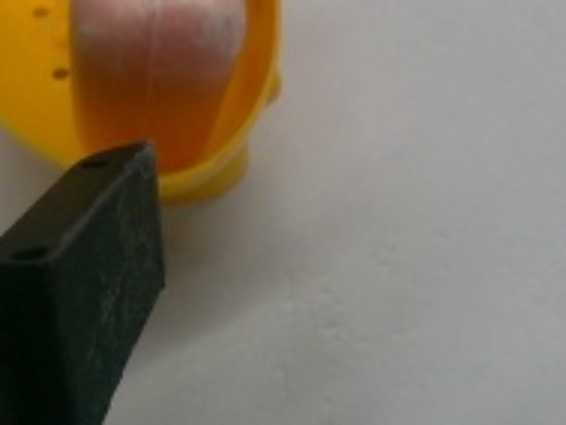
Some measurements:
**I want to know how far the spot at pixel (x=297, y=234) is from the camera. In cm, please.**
17.4

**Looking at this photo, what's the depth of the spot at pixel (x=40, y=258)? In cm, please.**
7.3

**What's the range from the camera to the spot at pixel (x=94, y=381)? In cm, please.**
8.3

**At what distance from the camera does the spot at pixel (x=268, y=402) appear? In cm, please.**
15.3

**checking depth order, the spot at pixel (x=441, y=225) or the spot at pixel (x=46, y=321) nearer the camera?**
spot at pixel (x=46, y=321)

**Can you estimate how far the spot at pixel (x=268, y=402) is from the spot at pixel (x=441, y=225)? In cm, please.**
6.8

